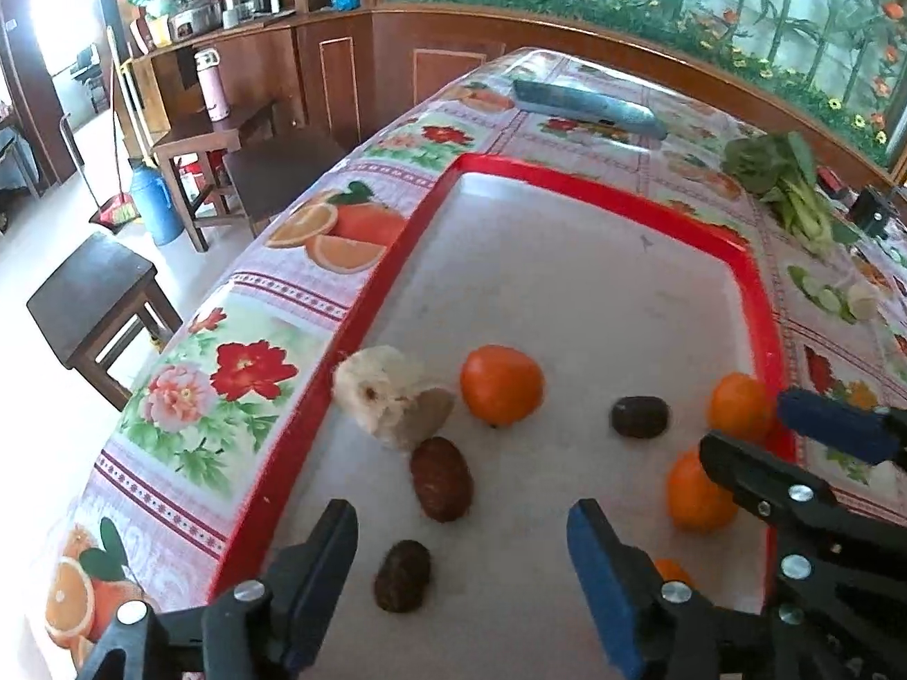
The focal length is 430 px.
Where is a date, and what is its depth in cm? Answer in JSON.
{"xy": [403, 575], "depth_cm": 13.0}
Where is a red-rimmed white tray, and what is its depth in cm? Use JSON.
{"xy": [356, 335], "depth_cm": 17.6}
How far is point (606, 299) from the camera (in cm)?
22.1
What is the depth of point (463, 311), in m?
0.21
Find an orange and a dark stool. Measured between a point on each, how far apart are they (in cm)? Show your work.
Orange: pixel (502, 384), depth: about 15.8 cm
Dark stool: pixel (100, 301), depth: about 56.3 cm
Offset in the image plane: about 70.3 cm
Depth offset = 56.3 - 15.8 = 40.5 cm
Straight-line distance = sqrt(offset in the image plane^2 + depth offset^2) = sqrt(70.3^2 + 40.5^2) = 81.1 cm
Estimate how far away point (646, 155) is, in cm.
32.9
